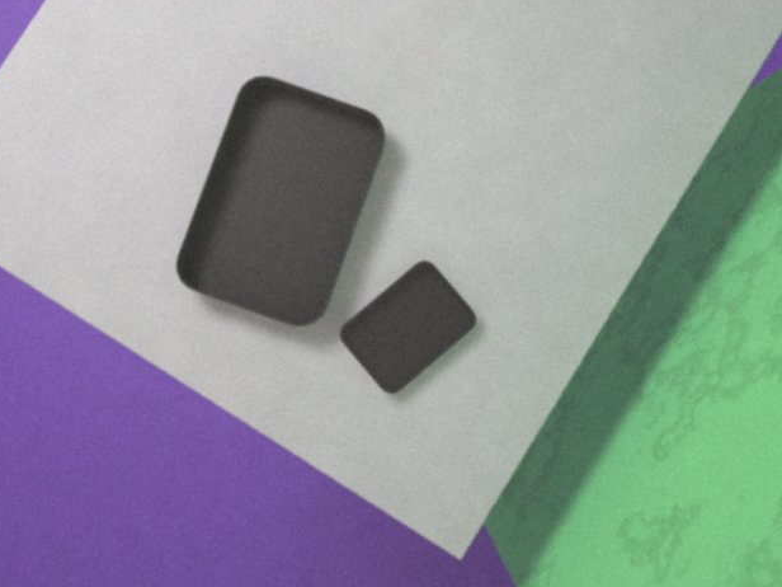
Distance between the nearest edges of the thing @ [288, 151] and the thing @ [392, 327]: 2.7 cm
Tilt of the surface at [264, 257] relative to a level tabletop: 0°
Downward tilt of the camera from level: 87°
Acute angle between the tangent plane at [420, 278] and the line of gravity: 90°
